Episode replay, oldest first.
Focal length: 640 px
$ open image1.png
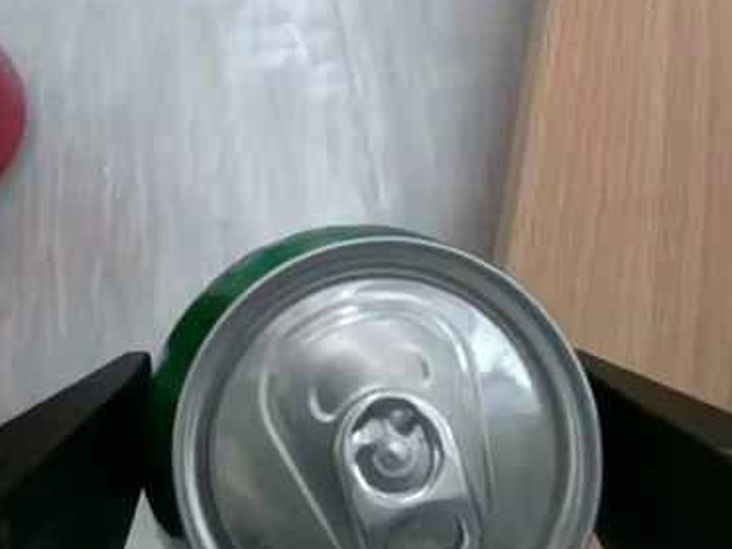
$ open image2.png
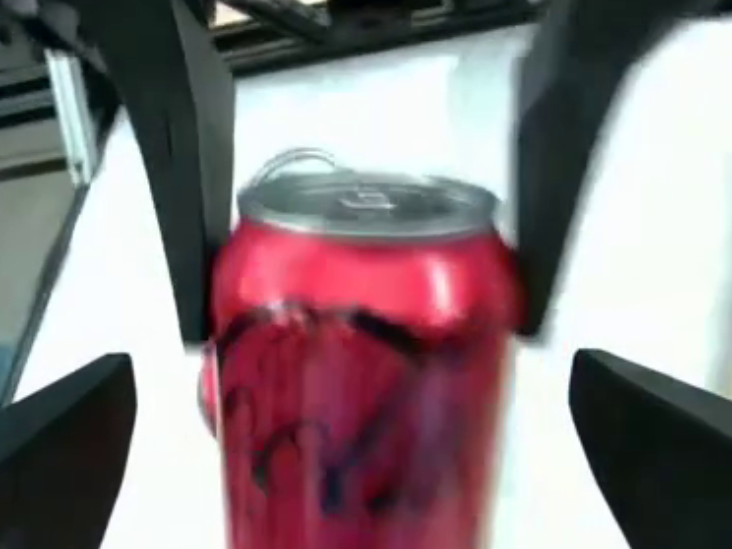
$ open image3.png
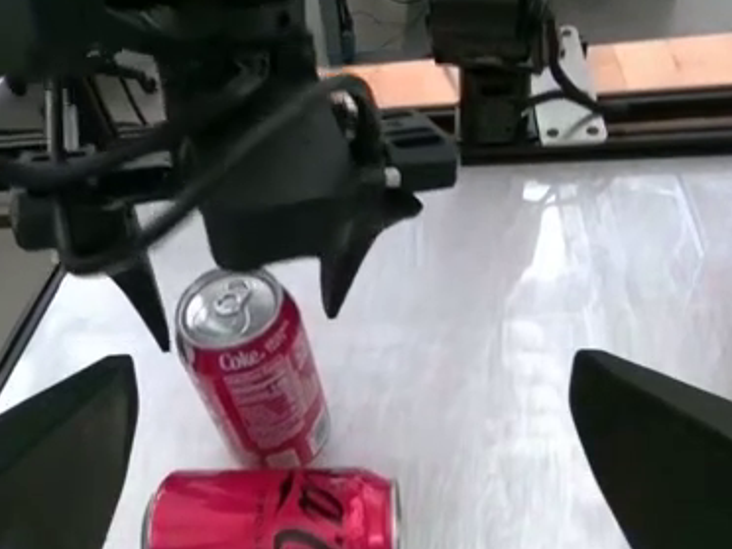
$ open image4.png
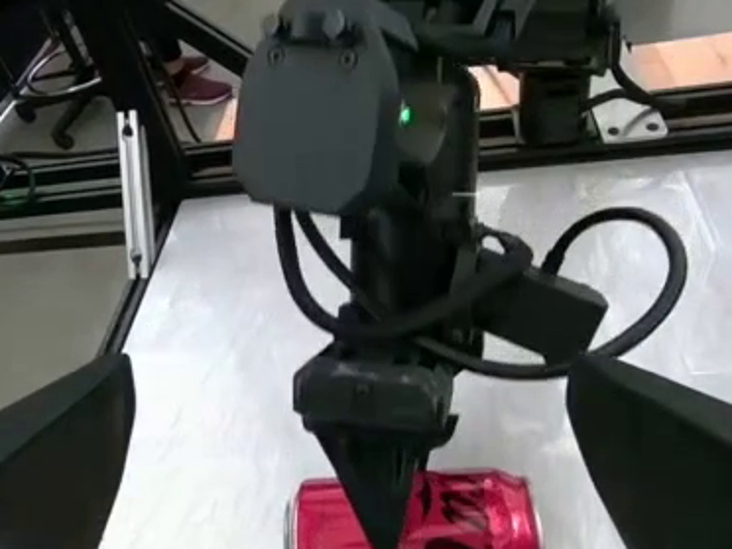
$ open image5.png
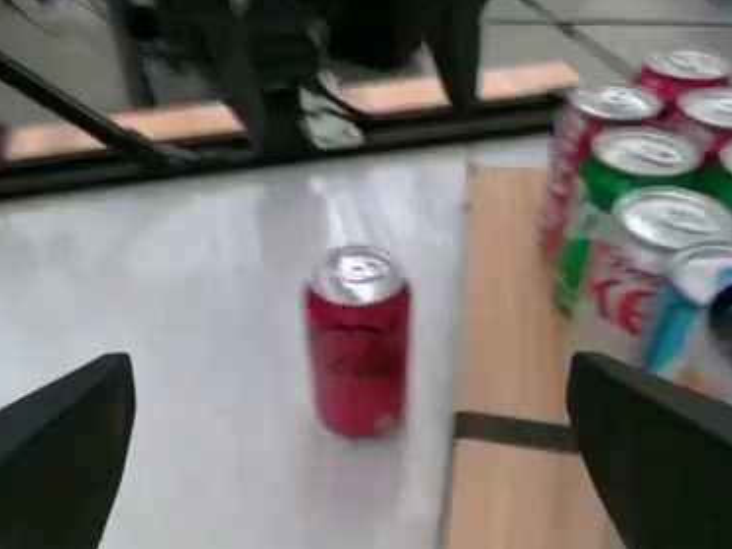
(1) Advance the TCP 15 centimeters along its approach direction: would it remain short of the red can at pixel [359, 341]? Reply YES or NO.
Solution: YES
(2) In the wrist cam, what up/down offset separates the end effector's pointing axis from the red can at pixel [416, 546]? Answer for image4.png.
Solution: 17.0 centimeters down
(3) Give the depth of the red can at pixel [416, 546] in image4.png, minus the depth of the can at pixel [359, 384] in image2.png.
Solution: 19.2 centimeters
